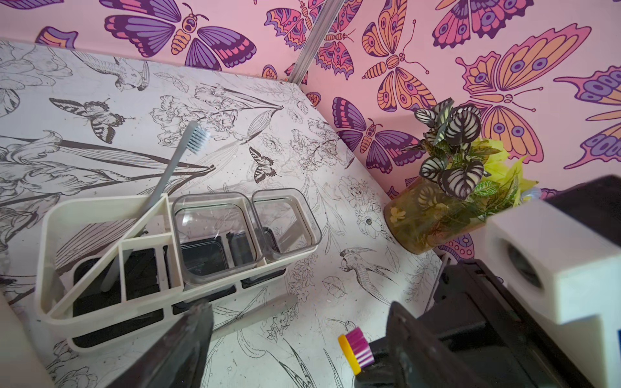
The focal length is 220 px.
The distance from the fingertips to the holder at pixel (x=100, y=209) is 176 millimetres.
